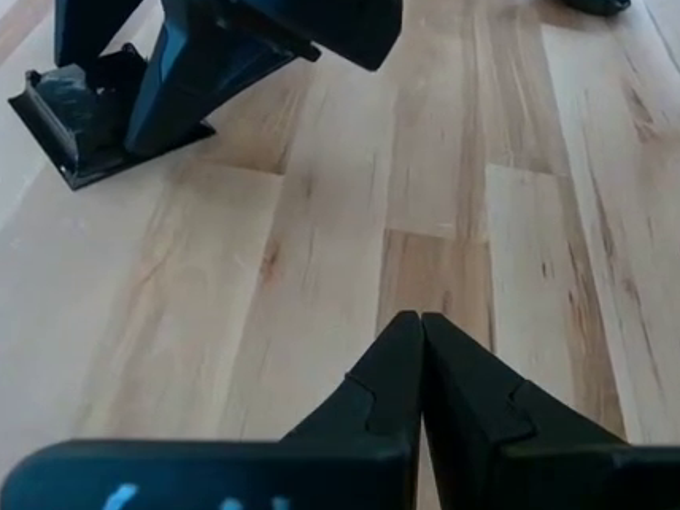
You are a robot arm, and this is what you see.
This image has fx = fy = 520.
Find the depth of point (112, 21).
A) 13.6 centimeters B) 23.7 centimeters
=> B) 23.7 centimeters
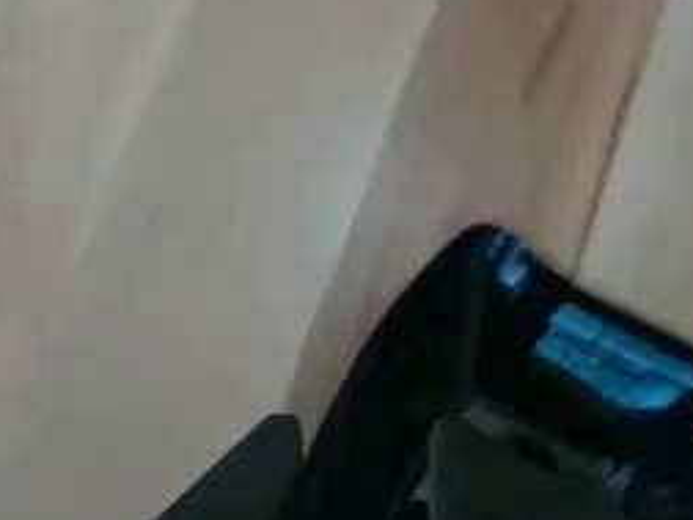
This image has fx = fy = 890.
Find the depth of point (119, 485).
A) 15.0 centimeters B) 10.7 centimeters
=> A) 15.0 centimeters
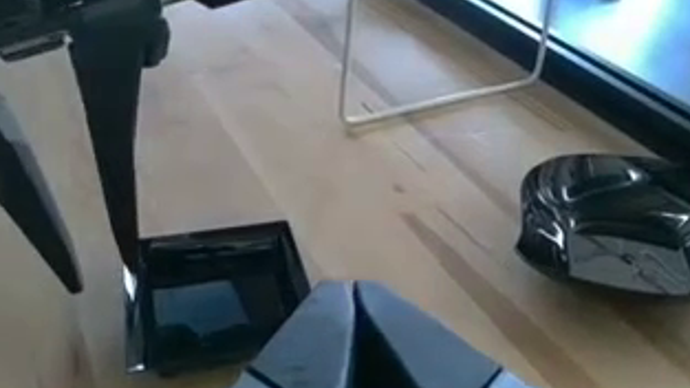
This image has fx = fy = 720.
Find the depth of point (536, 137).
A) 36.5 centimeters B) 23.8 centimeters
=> A) 36.5 centimeters
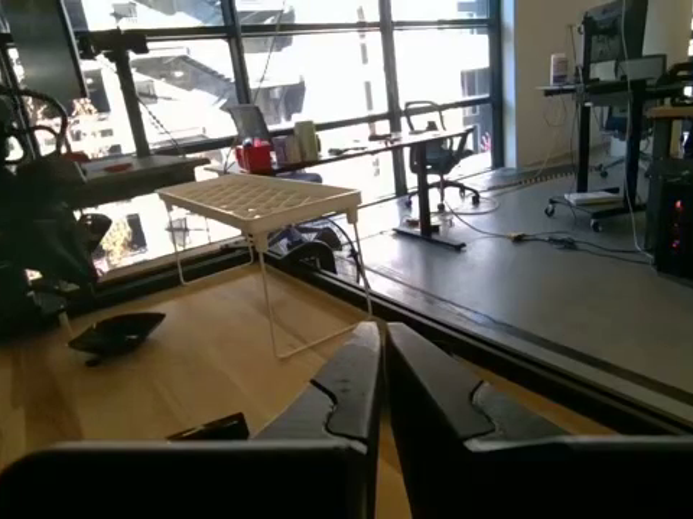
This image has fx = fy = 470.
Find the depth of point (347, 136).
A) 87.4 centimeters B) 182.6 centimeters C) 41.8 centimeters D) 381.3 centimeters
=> D) 381.3 centimeters
